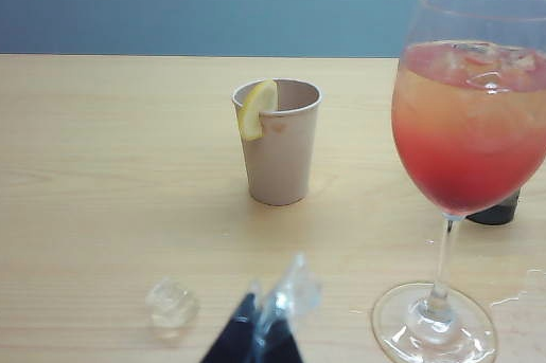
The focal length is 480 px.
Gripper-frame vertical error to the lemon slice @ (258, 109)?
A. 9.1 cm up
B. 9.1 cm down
B
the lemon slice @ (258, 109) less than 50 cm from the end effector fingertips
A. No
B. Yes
B
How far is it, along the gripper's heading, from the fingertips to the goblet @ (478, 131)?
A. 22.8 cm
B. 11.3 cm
B
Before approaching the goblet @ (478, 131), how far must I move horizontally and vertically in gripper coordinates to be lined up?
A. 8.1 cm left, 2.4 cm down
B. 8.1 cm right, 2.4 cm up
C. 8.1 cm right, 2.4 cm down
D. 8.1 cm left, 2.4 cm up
C
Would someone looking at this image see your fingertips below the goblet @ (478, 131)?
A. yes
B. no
A
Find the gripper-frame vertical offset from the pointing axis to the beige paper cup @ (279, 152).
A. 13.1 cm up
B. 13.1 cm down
B
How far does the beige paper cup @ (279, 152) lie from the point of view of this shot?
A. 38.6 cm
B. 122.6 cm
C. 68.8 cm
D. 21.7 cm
A
